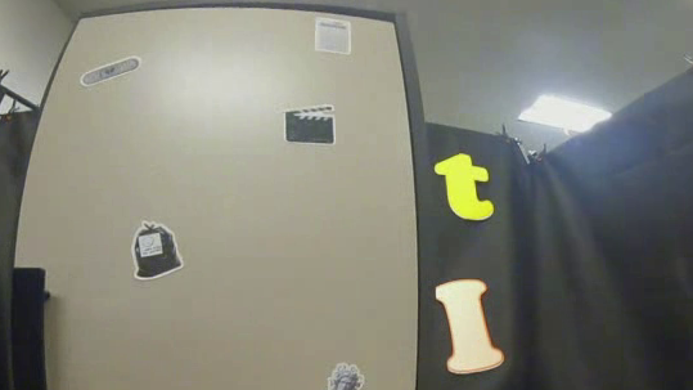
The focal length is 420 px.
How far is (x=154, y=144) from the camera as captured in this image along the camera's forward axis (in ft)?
1.207

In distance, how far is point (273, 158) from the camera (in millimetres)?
381

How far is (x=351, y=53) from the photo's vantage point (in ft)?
1.467

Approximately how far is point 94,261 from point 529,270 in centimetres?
109.7

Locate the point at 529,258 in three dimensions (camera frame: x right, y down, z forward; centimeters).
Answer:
(53.6, 17.8, 111.7)

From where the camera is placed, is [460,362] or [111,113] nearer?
[111,113]

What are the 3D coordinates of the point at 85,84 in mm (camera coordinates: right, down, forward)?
(-276, -161, 383)

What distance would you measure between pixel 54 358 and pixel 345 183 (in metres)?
0.329

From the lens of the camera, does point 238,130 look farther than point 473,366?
No

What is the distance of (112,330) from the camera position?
30.0 centimetres

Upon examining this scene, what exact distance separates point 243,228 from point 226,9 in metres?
0.317

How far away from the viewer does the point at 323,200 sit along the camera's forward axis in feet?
1.227

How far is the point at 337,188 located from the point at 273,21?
253mm

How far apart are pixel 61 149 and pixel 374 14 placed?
398 millimetres

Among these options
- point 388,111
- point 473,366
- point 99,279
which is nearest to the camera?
point 99,279

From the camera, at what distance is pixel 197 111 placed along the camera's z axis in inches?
15.26

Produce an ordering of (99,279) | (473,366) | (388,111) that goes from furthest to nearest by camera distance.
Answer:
(473,366) > (388,111) > (99,279)

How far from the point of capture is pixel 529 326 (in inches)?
39.69

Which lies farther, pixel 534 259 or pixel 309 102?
pixel 534 259

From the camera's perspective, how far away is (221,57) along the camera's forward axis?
41.8cm

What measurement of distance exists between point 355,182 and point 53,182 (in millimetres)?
297

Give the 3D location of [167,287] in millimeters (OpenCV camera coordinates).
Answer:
(-154, 85, 323)

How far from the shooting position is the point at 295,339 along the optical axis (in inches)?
12.88
